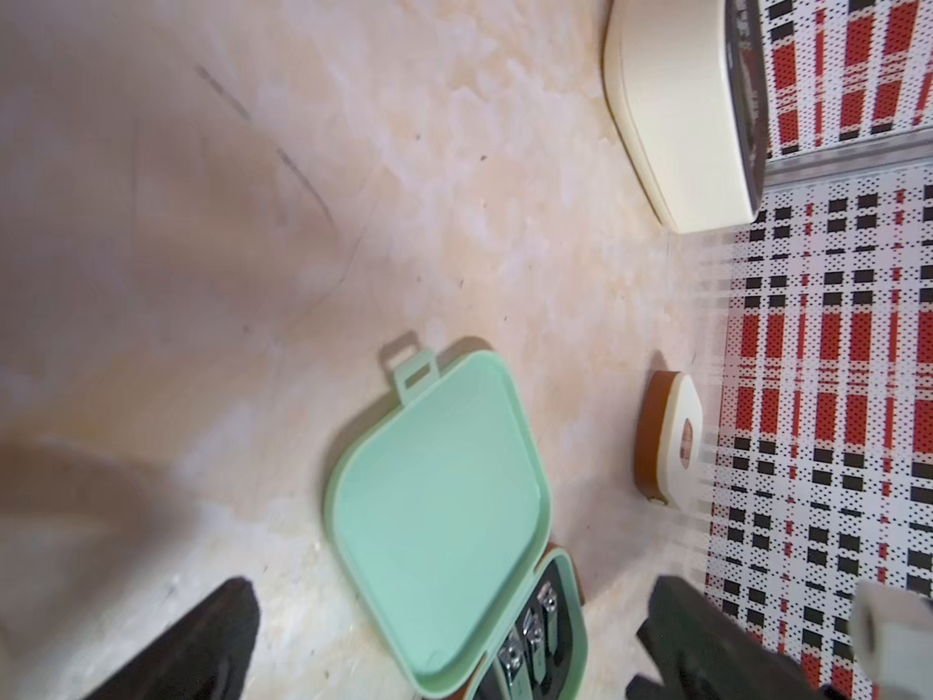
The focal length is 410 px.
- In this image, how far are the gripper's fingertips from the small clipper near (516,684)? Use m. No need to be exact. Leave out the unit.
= 0.15
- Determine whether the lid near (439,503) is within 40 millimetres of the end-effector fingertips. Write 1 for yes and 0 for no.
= 0
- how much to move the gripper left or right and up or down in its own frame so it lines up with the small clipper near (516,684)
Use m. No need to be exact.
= right: 0.03 / down: 0.13
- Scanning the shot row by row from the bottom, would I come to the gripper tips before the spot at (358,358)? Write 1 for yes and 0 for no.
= 1
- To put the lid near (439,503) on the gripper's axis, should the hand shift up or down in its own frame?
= down
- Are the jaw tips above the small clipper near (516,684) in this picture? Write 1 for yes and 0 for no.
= 1
